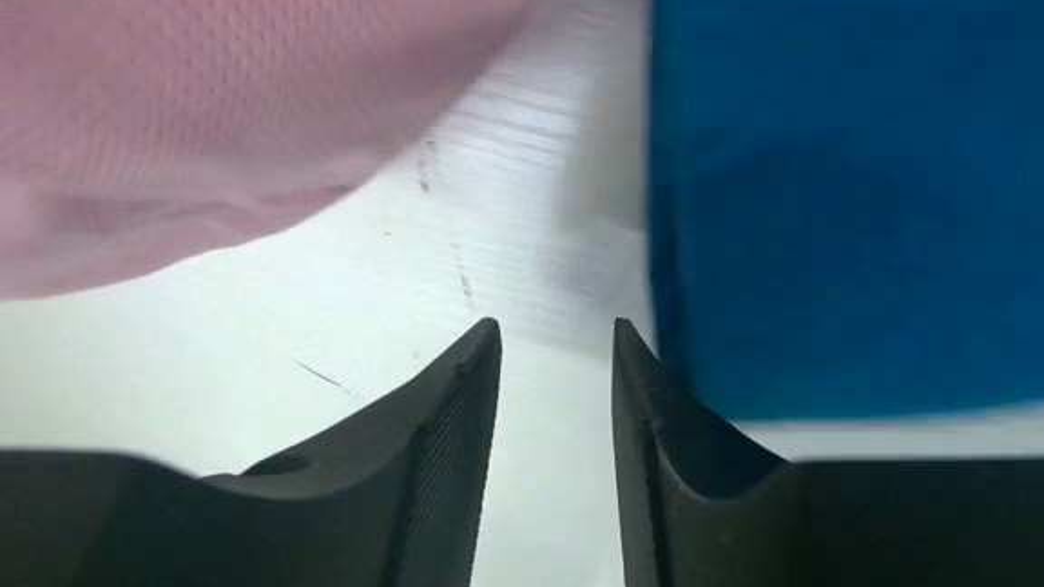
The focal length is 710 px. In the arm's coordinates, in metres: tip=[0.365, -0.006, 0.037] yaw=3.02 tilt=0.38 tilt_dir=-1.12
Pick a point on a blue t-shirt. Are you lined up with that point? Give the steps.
Blue t-shirt: at (907, 98)
Spot straight below the gripper: (577, 263)
Error right in the image: about 0.061 m
Error up in the image: about 0.051 m
Image right, in the arm's axes = (cos(yaw), sin(yaw)) = (cos(3.02), sin(3.02)) = (-0.993, 0.121)
Image up, in the arm's axes = (-sin(yaw), cos(yaw)) = (-0.121, -0.993)
Move = error right * image right + error up * image up = 0.061 * (-0.993, 0.121) + 0.051 * (-0.121, -0.993) = (-0.067, -0.043) m
Target = tip + move = (0.365, -0.006) + (-0.067, -0.043) = (0.298, -0.049) m
Distance to move = sqrt((-0.067)^2 + (-0.043)^2) = 0.080 m
Lined up (within 0.02 m)? 0.080 >= 0.02, so no
